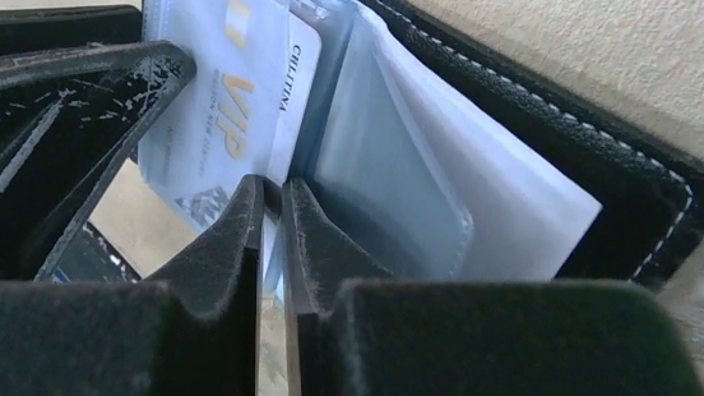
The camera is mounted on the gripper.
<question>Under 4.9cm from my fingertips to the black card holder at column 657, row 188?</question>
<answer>Nope.</answer>
